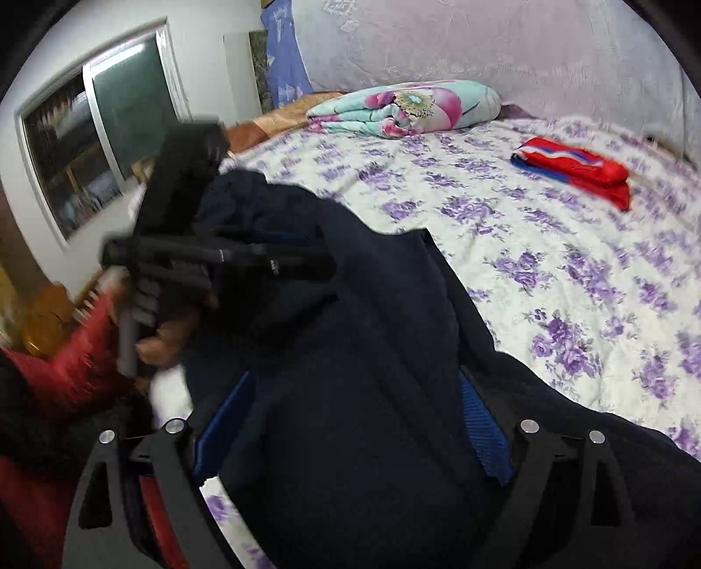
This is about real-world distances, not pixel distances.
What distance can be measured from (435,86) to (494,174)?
14.92 inches

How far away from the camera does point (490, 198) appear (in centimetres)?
28.9

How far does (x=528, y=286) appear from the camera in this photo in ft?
0.592

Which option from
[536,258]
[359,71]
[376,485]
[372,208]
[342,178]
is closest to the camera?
[376,485]

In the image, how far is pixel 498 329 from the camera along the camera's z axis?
0.159m

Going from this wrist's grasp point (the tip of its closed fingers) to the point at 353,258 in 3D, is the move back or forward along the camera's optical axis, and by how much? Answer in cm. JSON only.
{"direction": "forward", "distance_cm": 4.2}

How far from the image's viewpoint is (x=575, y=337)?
0.140 metres

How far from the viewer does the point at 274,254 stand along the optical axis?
147mm

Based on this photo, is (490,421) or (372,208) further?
(372,208)

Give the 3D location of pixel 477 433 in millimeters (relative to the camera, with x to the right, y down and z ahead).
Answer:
(46, 50, 82)

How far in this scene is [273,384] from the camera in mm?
149

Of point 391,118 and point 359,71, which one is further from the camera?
point 359,71

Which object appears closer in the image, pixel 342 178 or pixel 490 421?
pixel 490 421

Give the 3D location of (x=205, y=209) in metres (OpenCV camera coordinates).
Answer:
(-0.184, -0.111, 0.290)

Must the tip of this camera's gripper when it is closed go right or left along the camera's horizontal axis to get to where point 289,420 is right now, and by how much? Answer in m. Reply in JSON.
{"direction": "left", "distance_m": 0.034}

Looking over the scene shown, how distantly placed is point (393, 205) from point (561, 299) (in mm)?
216

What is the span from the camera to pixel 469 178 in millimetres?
342

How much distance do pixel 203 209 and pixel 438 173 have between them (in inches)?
13.14

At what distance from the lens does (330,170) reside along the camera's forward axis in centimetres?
40.0

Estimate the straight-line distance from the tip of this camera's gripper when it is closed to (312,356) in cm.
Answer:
3.7

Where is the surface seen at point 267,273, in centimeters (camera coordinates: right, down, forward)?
(-4.7, -1.4, 14.5)

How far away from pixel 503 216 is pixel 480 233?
5.0 centimetres

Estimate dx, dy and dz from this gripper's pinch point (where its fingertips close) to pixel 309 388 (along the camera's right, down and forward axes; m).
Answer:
(-0.025, 0.014, 0.013)

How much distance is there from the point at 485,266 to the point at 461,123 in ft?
1.746

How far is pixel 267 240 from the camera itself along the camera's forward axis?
0.240 metres

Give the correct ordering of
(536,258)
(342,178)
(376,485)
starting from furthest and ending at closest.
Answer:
(342,178)
(536,258)
(376,485)

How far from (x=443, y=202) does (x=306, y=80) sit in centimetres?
124.2
